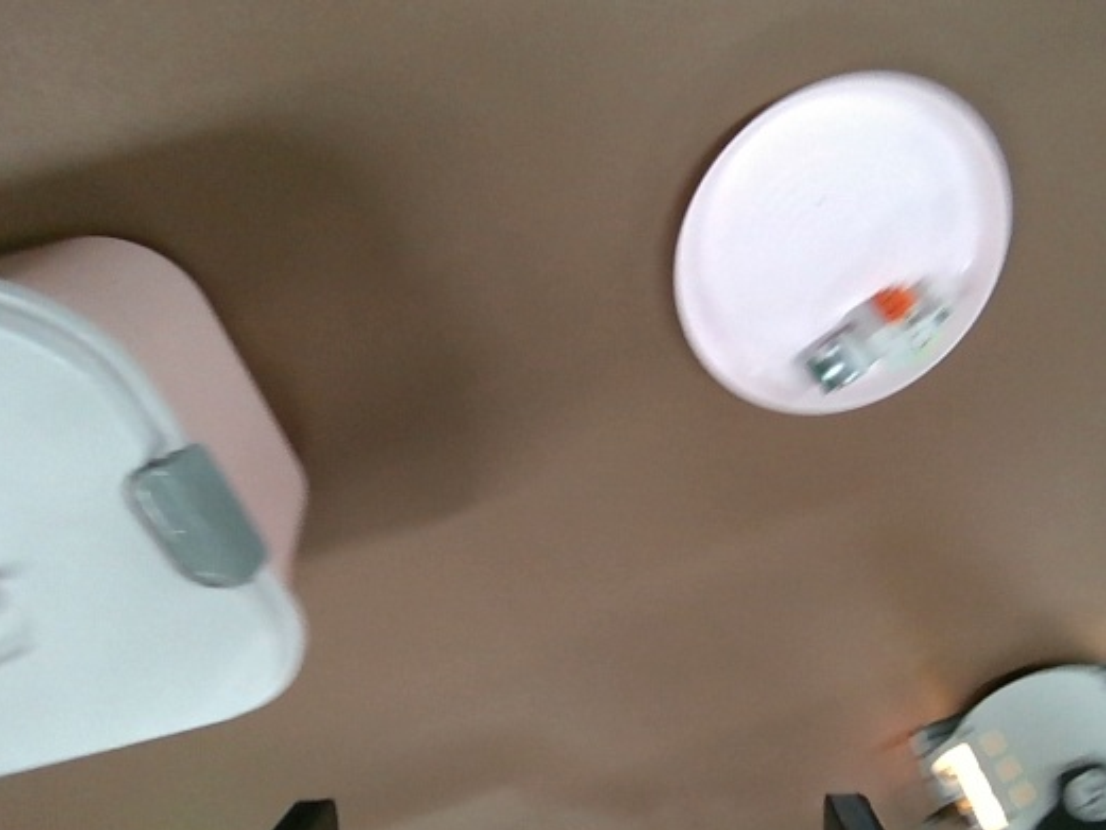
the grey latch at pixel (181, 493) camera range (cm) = 34
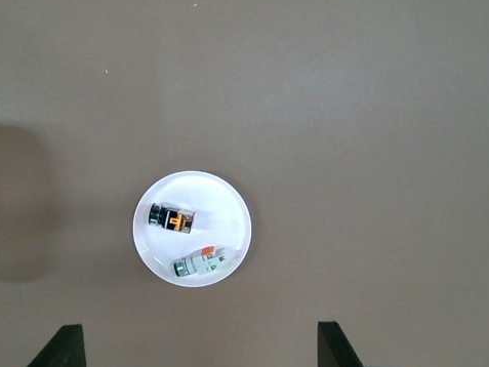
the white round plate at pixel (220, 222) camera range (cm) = 63
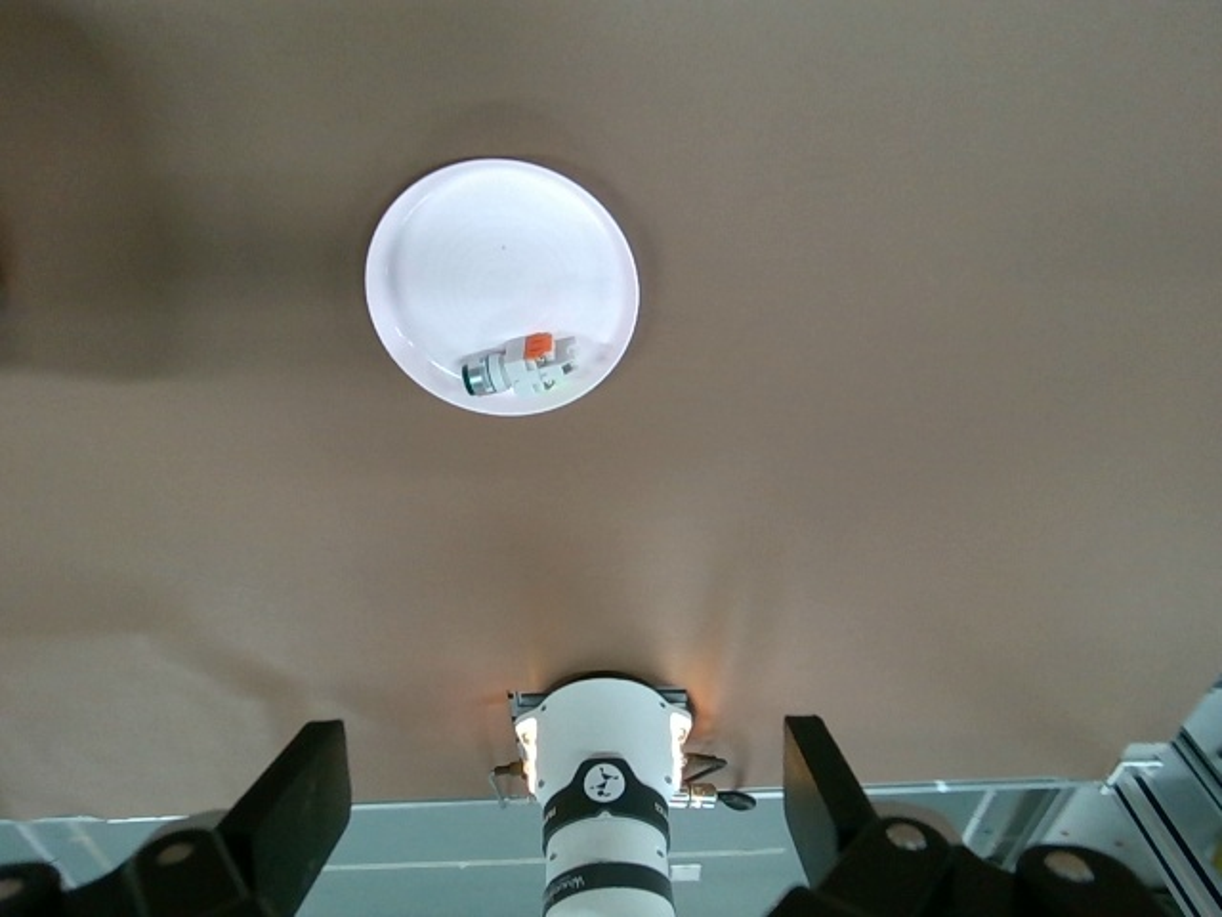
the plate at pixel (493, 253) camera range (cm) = 50
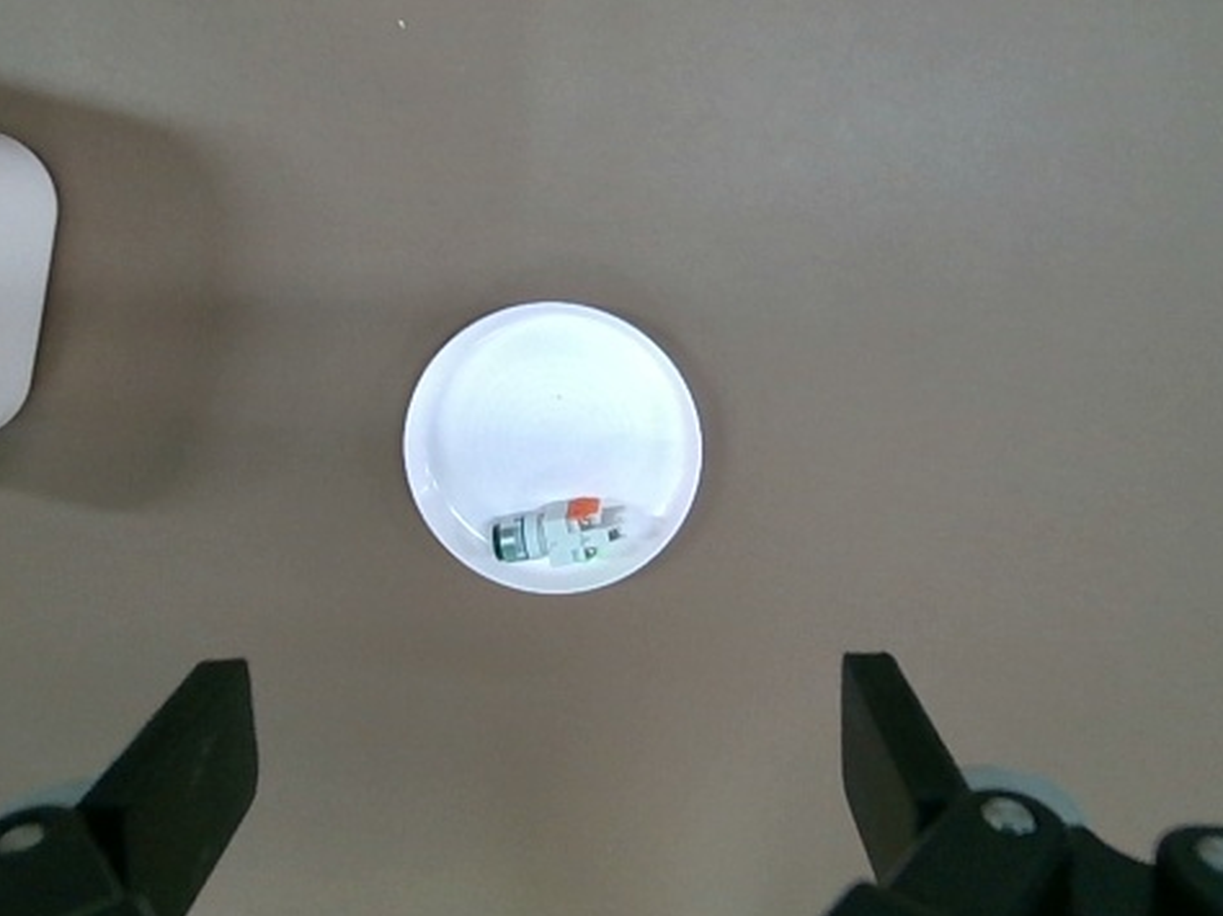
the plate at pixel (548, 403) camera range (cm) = 63
